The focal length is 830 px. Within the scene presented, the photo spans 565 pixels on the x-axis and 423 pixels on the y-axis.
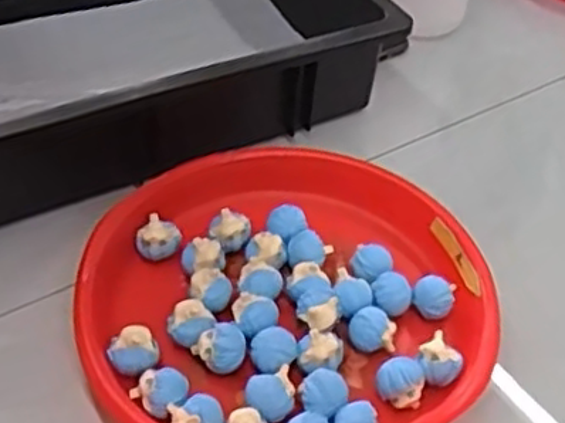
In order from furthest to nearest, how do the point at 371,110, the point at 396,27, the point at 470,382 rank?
the point at 371,110
the point at 396,27
the point at 470,382

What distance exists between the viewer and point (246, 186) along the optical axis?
0.60 m

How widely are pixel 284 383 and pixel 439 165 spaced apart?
25.5cm

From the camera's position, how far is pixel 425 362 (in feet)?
1.61

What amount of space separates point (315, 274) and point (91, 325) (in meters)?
0.14

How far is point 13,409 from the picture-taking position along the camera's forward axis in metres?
0.48

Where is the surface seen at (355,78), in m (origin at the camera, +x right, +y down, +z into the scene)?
(0.058, -0.106, 0.655)

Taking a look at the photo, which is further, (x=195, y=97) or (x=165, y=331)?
(x=195, y=97)

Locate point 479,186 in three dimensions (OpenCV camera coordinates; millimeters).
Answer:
(154, -19, 640)

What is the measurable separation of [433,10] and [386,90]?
101mm

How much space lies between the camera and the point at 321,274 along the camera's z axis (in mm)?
533

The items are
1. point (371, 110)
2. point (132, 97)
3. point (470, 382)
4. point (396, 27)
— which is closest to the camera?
point (470, 382)

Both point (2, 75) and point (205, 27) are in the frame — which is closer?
point (2, 75)

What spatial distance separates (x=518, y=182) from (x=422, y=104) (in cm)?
11.8

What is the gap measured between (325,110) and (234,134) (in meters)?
0.08

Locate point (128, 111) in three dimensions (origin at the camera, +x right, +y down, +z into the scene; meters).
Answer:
(-0.101, -0.066, 0.551)

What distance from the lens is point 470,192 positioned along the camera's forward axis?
2.080 ft

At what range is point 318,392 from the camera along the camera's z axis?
0.47 m

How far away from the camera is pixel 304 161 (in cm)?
60.1

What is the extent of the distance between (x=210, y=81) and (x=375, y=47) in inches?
5.62

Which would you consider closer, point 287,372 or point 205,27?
point 287,372

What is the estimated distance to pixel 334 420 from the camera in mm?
465

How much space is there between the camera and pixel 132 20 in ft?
2.49
